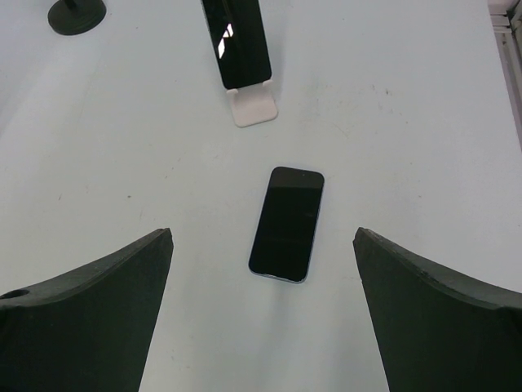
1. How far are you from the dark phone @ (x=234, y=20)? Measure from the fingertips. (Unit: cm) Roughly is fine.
The straight-line distance between the gripper tips and the dark phone @ (x=234, y=20) is 35 cm.
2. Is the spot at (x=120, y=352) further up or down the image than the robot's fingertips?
In the image, the spot at (x=120, y=352) appears further down.
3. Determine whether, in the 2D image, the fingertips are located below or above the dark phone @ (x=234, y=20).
In the 2D image, the fingertips are below the dark phone @ (x=234, y=20).
